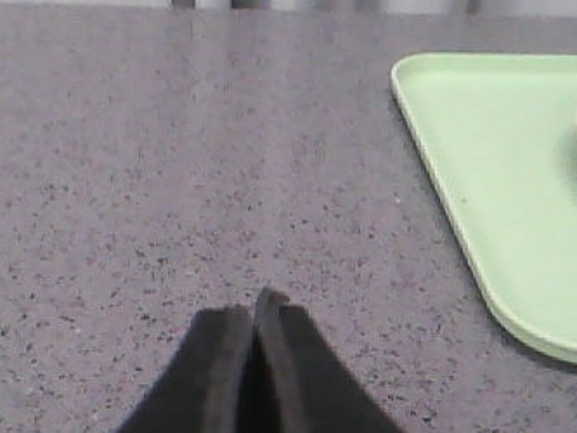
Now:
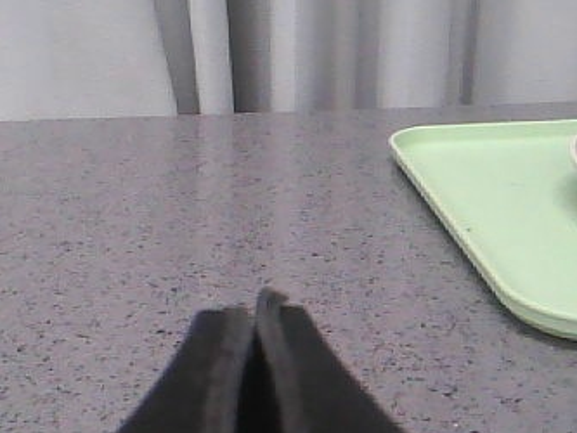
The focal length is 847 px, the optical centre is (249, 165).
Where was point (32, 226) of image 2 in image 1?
[16, 159]
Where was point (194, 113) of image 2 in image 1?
[189, 5]
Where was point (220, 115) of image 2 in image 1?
[216, 10]
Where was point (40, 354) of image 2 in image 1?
[24, 340]
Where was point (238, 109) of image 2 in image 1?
[235, 3]
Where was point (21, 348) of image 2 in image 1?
[5, 331]
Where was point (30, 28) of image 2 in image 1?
out of view
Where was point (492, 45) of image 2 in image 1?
out of view
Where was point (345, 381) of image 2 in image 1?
on the gripper
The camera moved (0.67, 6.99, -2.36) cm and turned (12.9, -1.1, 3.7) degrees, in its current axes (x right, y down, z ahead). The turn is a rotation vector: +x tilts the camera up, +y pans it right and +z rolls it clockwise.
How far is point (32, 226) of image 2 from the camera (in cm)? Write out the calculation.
Same point in image 1: (16, 159)
Lens distortion: small
Corrected for the turn = (16, 159) rotated by (-12.9, 1.1, -3.7) degrees = (34, 367)
Disparity in y = 367 - 226 = 141 px
Pixels from centre = 367 - 165 = 202 px
Depth = (focal length * move down - pixels from centre * move ahead) / disparity = (847 * 6.99 - 202 * (-2.36)) / 141 = (5920.53 - (-476.72)) / 141 = 6397.25 / 141 = 45.4 cm
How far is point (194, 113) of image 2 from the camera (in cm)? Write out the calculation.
Same point in image 1: (189, 5)
Lens distortion: small
Corrected for the turn = (189, 5) rotated by (-12.9, 1.1, -3.7) degrees = (202, 201)
Disparity in y = 201 - 113 = 88 px
Pixels from centre = 201 - 165 = 36 px
Depth = (focal length * move down - pixels from centre * move ahead) / disparity = (847 * 6.99 - 36 * (-2.36)) / 88 = (5920.53 - (-84.96)) / 88 = 6005.49 / 88 = 68.2 cm
